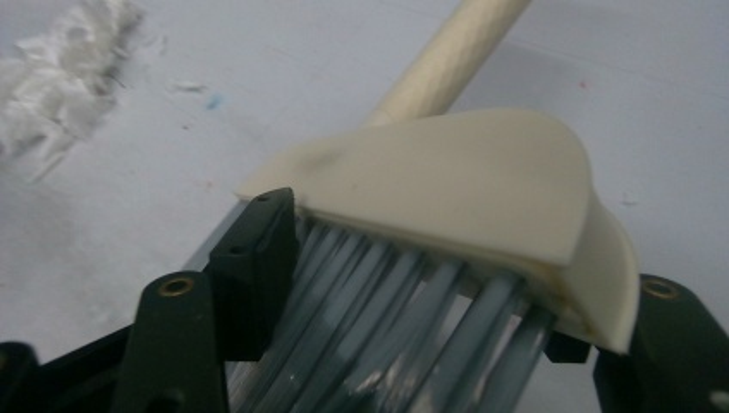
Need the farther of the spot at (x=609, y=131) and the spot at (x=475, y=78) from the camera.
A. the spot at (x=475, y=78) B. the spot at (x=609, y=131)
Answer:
A
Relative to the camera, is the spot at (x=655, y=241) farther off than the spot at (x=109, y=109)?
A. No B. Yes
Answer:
A
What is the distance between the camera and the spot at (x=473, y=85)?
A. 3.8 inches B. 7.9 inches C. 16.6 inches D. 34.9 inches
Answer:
B
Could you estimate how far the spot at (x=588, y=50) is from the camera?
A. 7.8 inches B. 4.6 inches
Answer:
A
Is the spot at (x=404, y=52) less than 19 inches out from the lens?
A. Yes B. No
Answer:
A
